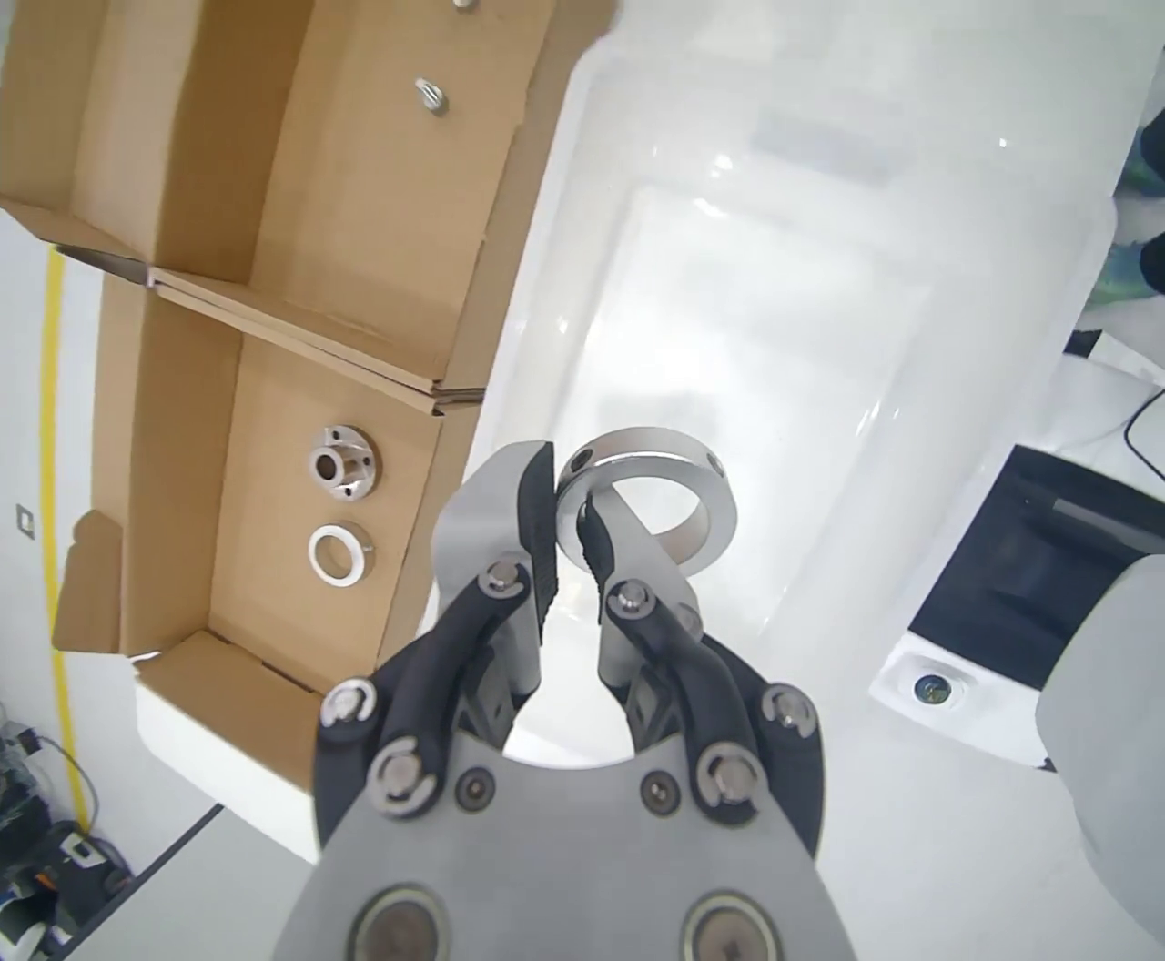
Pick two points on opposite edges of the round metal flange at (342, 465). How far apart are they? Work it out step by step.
True size ~ 4.7 cm
Edge pixels: (325, 489), (366, 436)
Size in the image = sqrt((366 - 325)**2 + (489 - 436)**2) = 67 px
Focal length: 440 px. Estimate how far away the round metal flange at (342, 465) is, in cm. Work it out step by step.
Depth = focal length * true size / size in the image = 440 * 4.7 / 67 = 30.9 cm
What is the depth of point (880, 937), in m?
1.013
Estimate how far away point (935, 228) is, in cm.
21.4
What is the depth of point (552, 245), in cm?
26.1
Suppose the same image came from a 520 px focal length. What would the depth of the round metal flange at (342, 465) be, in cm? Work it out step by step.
Depth = focal length * true size / size in the image = 520 * 4.7 / 67 = 36.5 cm
